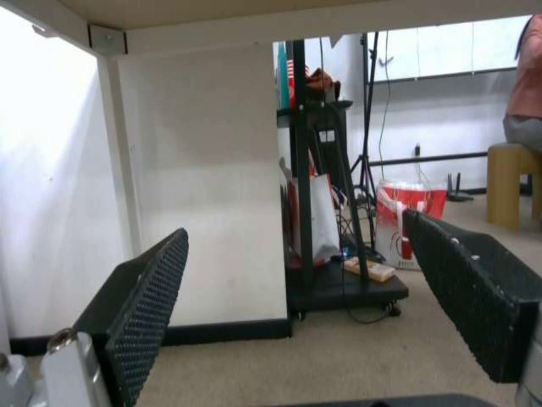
Operator: distance the point at <29, 129> and the point at <309, 236>
In inches, please. Number only.
Robot: 37.3
Operator: Which is the more distant of the point at <309, 236> and the point at <443, 160>?
Robot: point at <443, 160>
Operator: What depth would a depth sensor at the camera report for the point at <421, 92>? In inches, please. Number only.
Robot: 111.8
Operator: Could you estimate how far the point at <191, 68> is from the camera? In inches, please. Number only.
Robot: 32.1
Operator: So how far away from us is the point at <354, 373> in this picture? In inches, please. Number only.
Robot: 29.0
Operator: What depth does the camera see the point at <29, 129> at? In inches, please. Number only.
Robot: 33.7
Operator: In three-dimensional space, how far apart are the point at <191, 68> and the point at <305, 94>? In inches, please. Number only.
Robot: 14.9
